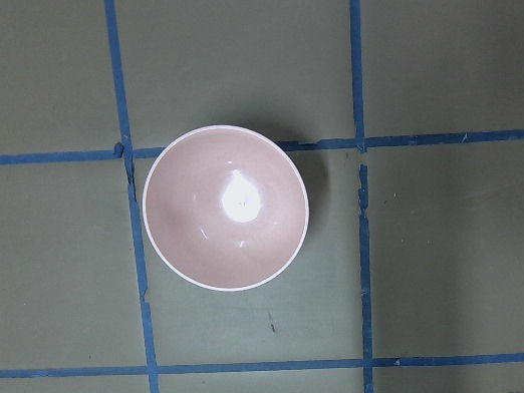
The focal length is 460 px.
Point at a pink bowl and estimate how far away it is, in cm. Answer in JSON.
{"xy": [226, 198], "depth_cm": 47.7}
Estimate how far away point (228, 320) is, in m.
0.507
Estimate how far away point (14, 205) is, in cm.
49.0
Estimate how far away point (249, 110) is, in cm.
46.8
